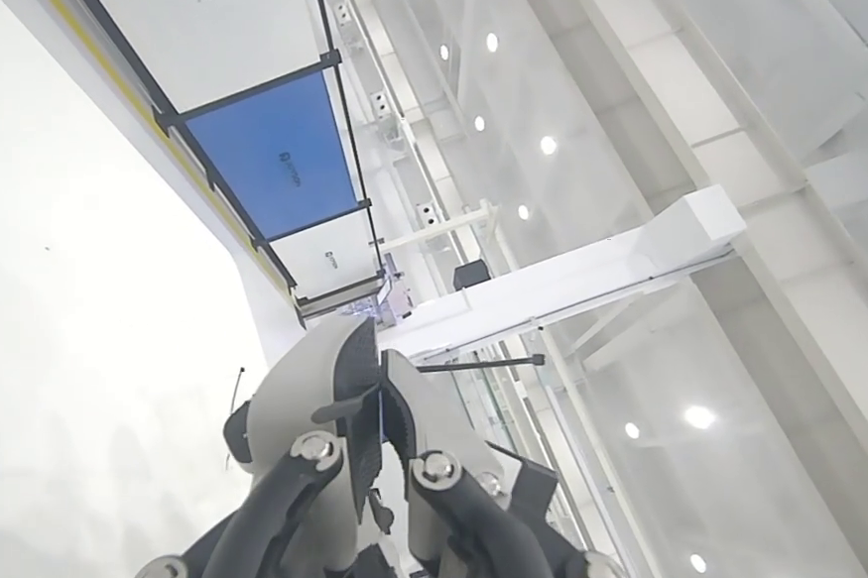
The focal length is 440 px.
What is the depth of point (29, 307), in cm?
25.3
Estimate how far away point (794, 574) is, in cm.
308.0
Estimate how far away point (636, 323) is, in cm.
391.6
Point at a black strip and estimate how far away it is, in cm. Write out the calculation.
Location: (325, 60)
Edge pixels: (180, 121), (340, 55)
Size in pixels = √((340 − 180)² + (121 − 55)²) = 173 px
Actual size ≈ 73.1 cm
Depth = focal length × actual size / size in pixels = 440 × 73.1 / 173 = 185.9 cm
